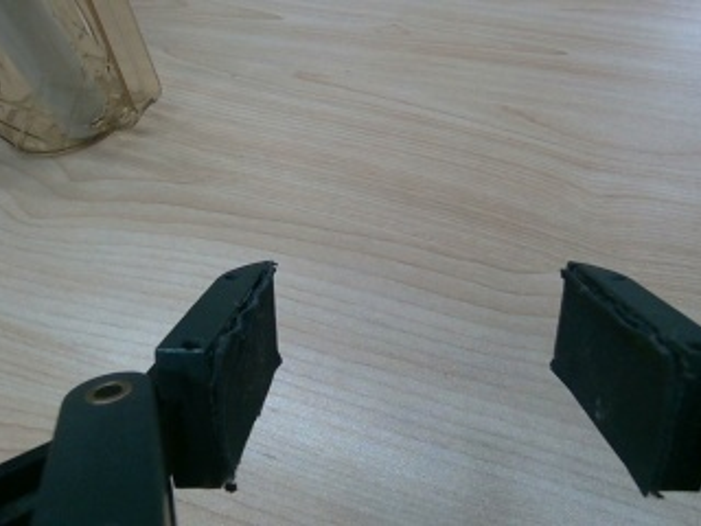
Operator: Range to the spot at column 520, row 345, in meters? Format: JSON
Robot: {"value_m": 0.167}
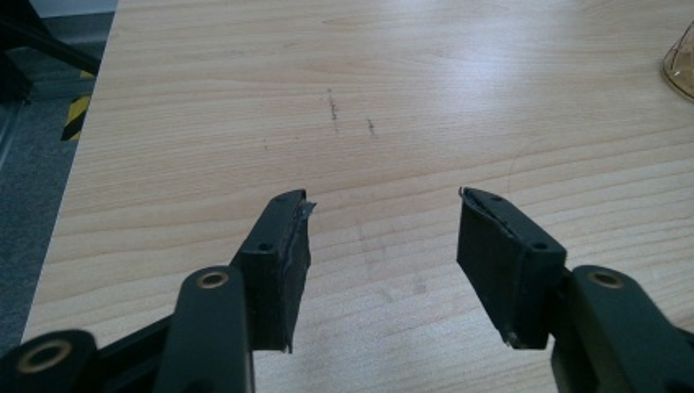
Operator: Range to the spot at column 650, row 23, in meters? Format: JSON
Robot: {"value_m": 0.287}
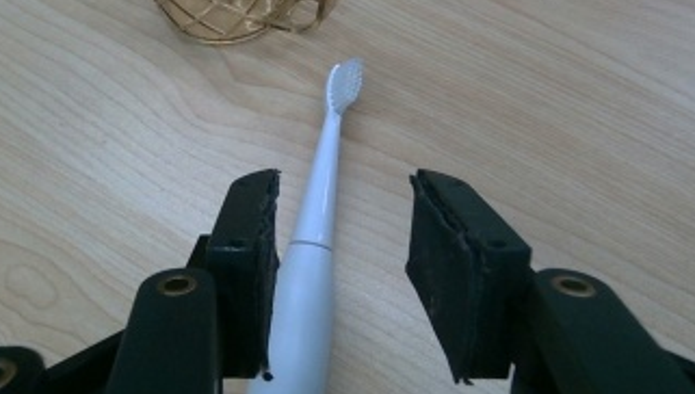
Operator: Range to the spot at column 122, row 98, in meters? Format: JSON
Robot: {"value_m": 0.204}
